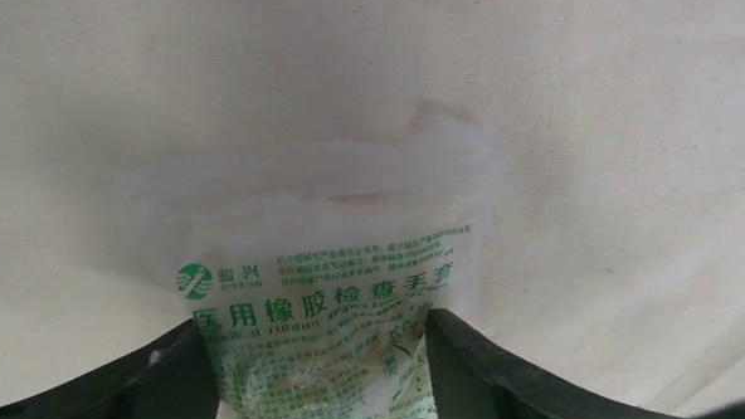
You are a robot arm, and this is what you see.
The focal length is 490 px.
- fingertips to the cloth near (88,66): 9 centimeters.
